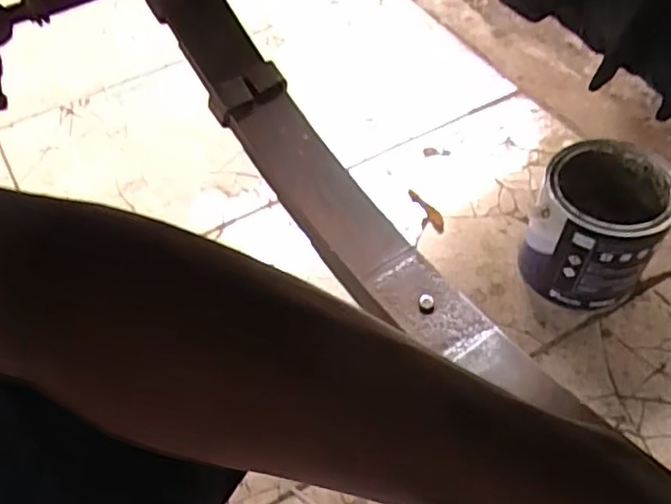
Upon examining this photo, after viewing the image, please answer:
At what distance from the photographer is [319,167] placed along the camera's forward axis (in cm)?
57.7

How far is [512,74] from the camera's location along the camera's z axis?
1.064 metres

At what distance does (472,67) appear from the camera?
1.114 metres

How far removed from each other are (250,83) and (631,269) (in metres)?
0.468

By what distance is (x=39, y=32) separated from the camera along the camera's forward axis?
125.4 cm

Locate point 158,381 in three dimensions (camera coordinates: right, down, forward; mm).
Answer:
(-70, 51, 241)

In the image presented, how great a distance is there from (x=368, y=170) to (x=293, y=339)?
2.436 ft

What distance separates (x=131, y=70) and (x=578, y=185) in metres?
0.822

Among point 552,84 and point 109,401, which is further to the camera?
point 552,84

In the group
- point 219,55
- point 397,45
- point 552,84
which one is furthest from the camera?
point 397,45

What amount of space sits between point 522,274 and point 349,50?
0.558 meters

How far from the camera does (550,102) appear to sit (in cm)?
102.5

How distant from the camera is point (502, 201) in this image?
90.0 cm

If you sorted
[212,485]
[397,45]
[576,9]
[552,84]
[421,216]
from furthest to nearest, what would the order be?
1. [397,45]
2. [552,84]
3. [421,216]
4. [212,485]
5. [576,9]

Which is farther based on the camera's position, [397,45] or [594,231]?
[397,45]

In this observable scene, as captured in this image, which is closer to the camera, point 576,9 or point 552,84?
point 576,9

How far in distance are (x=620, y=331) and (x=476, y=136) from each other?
14.96 inches

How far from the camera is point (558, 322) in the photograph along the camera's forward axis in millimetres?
794

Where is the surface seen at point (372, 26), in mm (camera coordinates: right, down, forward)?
(65, -401, 1168)

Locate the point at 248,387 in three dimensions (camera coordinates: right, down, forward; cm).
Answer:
(-3.3, 5.2, 23.3)

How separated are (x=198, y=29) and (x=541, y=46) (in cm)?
71.1

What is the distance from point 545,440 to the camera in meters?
0.218

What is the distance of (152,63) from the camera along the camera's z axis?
113.0cm
